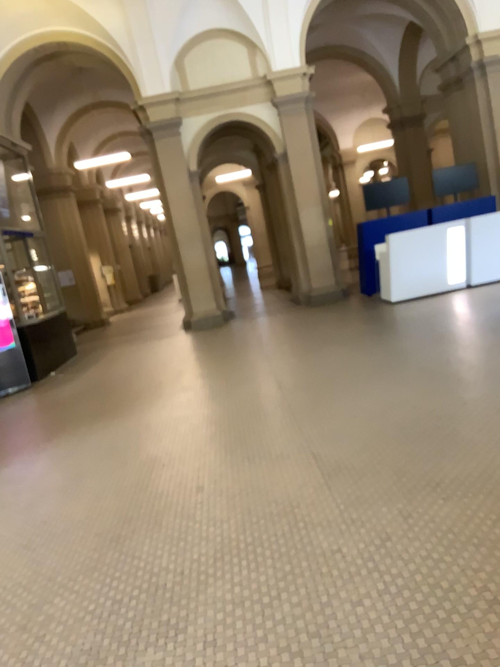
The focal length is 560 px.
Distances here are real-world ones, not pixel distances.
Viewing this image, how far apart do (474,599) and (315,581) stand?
634 mm

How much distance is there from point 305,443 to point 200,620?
1834mm

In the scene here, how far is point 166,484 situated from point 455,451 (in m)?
1.85

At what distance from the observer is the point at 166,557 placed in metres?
2.82

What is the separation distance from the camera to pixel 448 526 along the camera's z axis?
259 cm

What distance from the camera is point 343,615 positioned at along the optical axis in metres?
2.14

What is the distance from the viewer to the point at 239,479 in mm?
3590

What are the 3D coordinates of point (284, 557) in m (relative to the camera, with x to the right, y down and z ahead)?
(0.15, 1.05, 2.61)

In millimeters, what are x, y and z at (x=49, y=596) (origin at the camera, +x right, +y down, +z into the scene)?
(-967, 1271, 2693)

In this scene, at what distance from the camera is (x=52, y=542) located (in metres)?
3.25

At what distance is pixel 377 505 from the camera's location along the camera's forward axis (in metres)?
2.91

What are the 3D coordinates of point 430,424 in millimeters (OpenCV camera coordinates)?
(1228, 639, 3855)

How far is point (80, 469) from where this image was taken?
14.4ft

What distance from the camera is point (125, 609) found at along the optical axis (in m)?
2.46

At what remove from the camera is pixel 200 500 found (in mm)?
3398

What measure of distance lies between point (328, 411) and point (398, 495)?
62.3 inches
